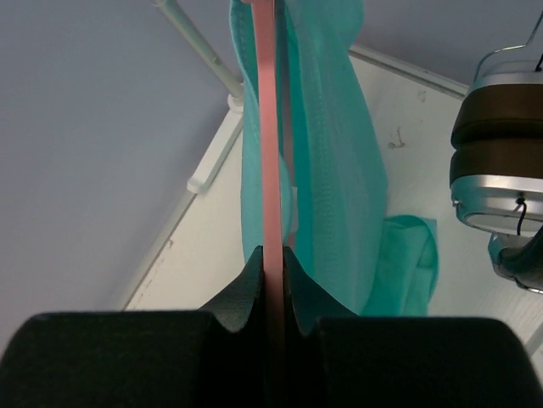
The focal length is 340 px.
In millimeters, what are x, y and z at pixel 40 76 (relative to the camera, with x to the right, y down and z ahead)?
(-258, -143, 358)

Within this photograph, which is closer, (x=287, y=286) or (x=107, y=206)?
(x=287, y=286)

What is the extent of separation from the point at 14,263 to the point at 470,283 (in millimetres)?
614

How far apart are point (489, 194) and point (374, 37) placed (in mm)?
451

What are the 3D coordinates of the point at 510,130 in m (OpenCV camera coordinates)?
(0.135, -0.046, 0.191)

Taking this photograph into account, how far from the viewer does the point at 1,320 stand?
483mm

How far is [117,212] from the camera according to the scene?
54.1cm

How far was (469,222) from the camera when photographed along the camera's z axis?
221 mm

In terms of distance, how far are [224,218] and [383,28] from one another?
40.4 centimetres

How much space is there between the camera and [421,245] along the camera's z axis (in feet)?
1.45

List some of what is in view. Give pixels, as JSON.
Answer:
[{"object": "shirt", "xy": [344, 170]}, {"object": "t-shirt", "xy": [334, 153]}, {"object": "thin pink hanger", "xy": [266, 127]}]

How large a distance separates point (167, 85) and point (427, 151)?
0.39 m

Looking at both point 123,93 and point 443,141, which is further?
point 443,141

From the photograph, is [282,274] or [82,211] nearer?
[282,274]

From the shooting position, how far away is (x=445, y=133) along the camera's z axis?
1.585 feet

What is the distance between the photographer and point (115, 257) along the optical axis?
0.59m

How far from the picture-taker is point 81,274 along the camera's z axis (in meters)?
0.55

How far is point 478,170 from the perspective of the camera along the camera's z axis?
0.20 meters
